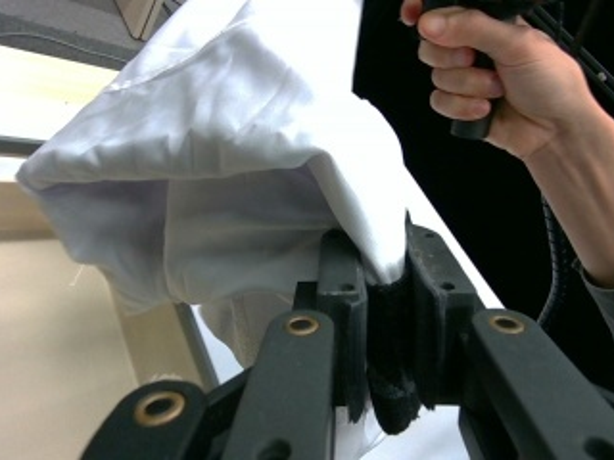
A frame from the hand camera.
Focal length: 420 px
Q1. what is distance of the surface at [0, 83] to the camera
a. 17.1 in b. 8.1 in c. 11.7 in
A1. a. 17.1 in

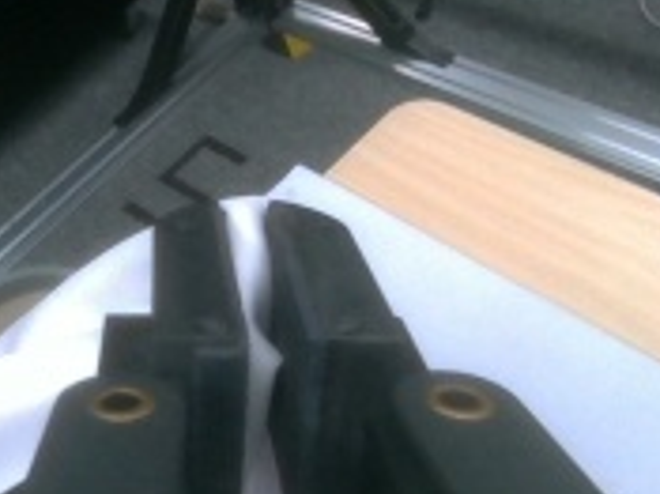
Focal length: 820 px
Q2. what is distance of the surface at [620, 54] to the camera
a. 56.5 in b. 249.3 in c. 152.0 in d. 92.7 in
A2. a. 56.5 in

